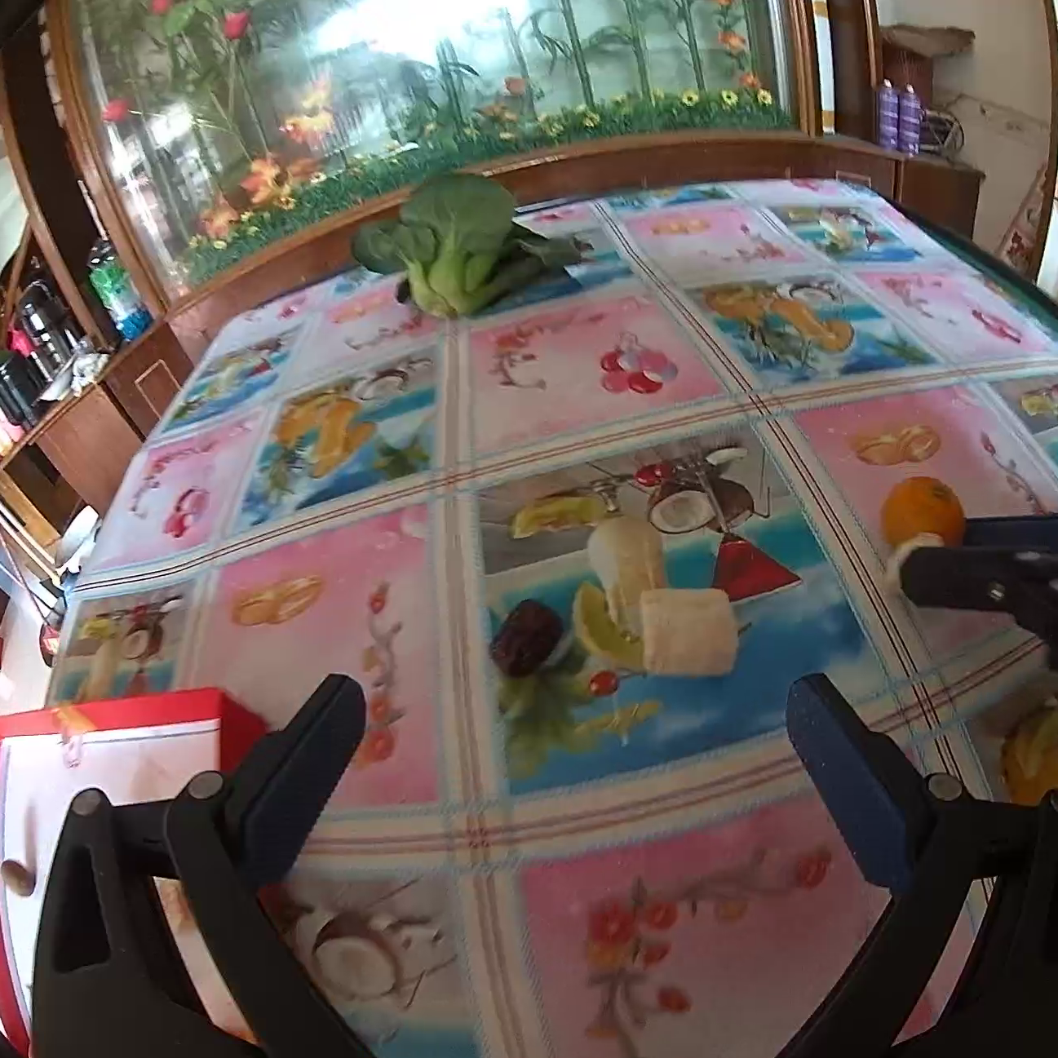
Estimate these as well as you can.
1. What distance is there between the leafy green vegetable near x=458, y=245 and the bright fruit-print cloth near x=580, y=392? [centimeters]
15.1
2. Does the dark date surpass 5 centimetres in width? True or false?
false
